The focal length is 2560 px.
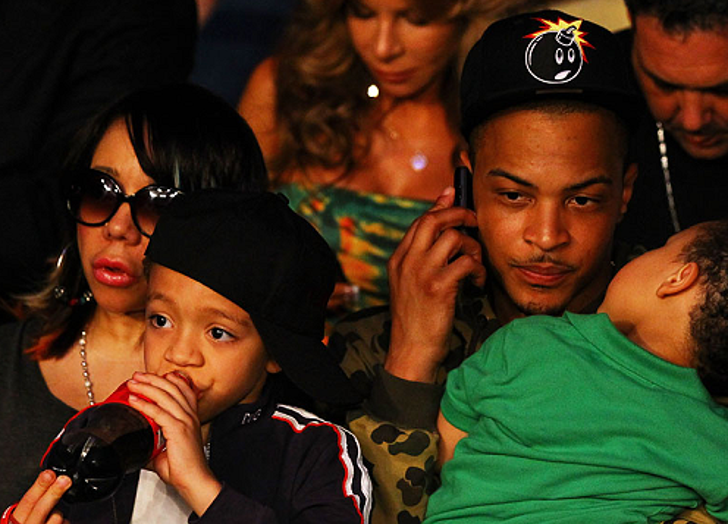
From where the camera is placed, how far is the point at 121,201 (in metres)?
4.79

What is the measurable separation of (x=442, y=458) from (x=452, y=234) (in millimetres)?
419

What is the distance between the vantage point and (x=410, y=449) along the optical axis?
4.47m

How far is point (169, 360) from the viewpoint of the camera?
4.07 metres

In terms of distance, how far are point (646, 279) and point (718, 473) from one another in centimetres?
43

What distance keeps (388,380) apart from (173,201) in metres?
0.51

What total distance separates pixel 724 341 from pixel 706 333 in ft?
0.10

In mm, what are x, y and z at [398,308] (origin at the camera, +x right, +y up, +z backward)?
(64, -87, -4741)

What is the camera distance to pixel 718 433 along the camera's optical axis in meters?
4.22

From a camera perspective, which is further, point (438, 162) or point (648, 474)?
point (438, 162)

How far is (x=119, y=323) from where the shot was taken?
16.6 feet

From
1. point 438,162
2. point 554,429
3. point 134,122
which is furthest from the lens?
point 438,162

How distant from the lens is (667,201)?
20.7ft

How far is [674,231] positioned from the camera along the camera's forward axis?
618 cm

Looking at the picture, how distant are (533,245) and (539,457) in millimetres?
501

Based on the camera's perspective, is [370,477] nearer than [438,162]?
Yes

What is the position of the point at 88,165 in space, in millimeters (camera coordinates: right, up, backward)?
(-539, 190, -5012)

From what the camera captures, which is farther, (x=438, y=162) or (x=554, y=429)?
(x=438, y=162)

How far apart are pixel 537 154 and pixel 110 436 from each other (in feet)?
3.90

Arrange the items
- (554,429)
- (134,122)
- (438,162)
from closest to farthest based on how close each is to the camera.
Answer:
(554,429) → (134,122) → (438,162)

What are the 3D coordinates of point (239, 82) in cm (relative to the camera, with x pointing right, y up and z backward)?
(-49, 71, -1018)

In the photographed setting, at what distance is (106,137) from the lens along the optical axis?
5.02 meters

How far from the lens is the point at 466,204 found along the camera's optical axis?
4.93 metres
